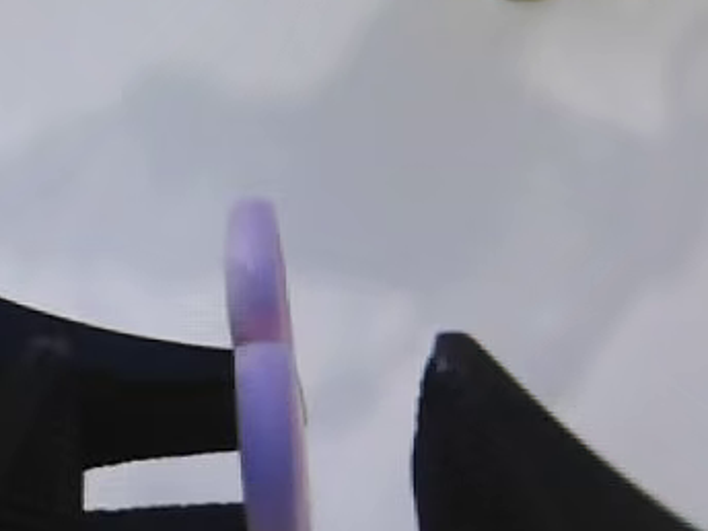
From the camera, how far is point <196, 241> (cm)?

The range from the camera to point <196, 241> is 44.1 cm.

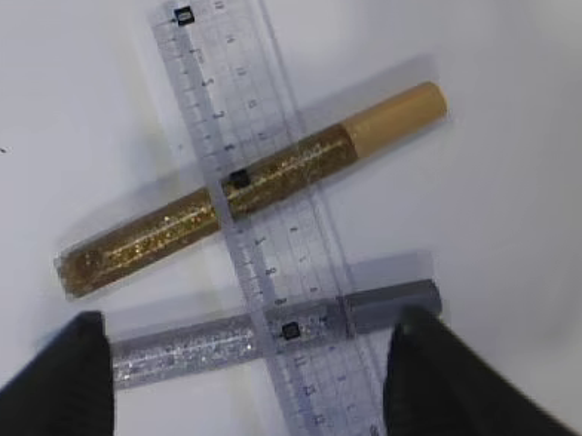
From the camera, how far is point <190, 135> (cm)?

The range from the camera to point <190, 135> is 22.7 cm.

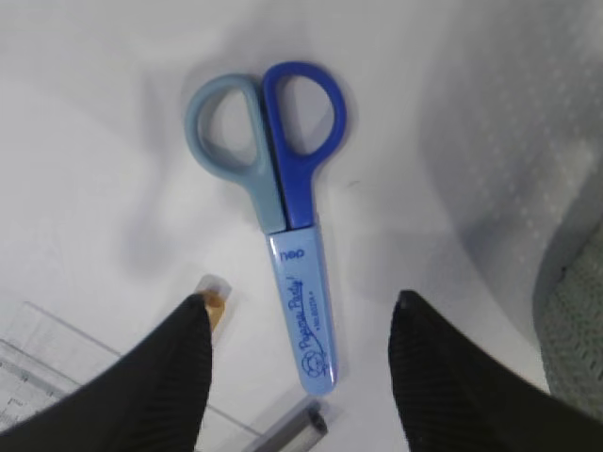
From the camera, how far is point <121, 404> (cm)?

The range from the camera to point <121, 404> is 7.1 cm.

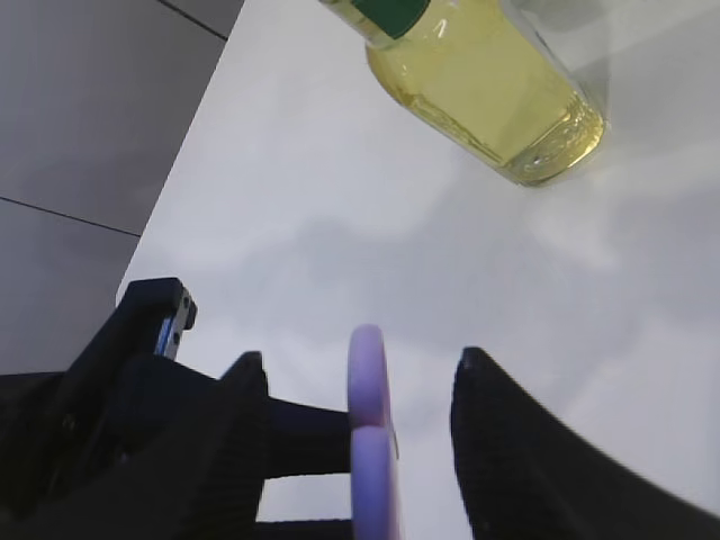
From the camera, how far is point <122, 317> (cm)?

The range from the camera to point <122, 317> is 18.1 cm.

